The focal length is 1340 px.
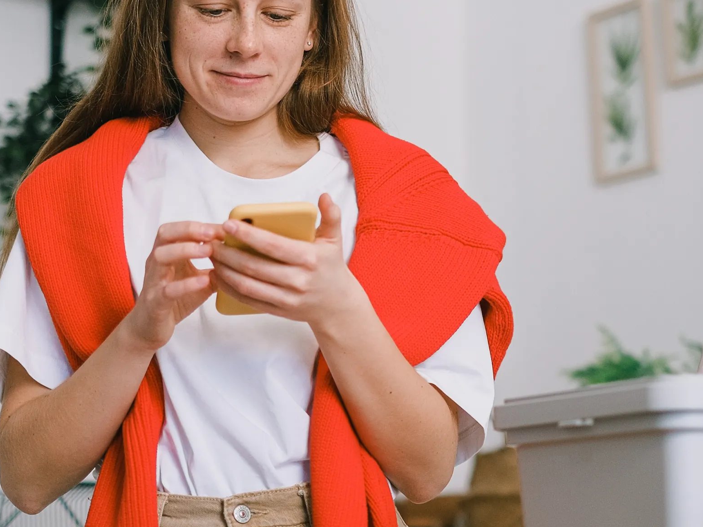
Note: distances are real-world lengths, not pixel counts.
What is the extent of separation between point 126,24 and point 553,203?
214 cm

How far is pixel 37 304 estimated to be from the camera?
111 centimetres

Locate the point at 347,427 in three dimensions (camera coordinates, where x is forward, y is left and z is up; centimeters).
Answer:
(102, 0, -12)

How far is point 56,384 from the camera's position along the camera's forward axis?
1088 mm

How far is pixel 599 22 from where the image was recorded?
10.2ft

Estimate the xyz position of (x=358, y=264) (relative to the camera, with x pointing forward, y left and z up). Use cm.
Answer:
(107, -1, 0)

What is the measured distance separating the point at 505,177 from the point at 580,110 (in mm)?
279

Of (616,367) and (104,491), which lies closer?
(104,491)

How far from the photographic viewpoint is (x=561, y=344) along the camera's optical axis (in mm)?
3103

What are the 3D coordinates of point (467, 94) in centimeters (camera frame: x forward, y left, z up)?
(350, -30, 44)

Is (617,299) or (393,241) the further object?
(617,299)

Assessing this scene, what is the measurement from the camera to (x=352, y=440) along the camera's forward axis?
102 centimetres

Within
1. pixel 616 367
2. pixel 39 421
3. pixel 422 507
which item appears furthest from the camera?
pixel 422 507

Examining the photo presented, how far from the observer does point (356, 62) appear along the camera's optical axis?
4.20 ft

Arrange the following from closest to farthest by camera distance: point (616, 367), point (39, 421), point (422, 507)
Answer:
point (39, 421)
point (616, 367)
point (422, 507)

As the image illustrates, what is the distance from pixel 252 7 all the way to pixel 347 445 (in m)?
0.36

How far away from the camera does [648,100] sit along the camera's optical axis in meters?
2.96

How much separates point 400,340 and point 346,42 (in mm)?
304

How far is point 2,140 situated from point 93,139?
1738 mm

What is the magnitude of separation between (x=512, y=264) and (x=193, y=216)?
2.23m

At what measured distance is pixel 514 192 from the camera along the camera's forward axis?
330cm

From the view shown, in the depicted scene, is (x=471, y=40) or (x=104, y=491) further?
(x=471, y=40)

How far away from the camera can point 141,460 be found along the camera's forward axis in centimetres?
101
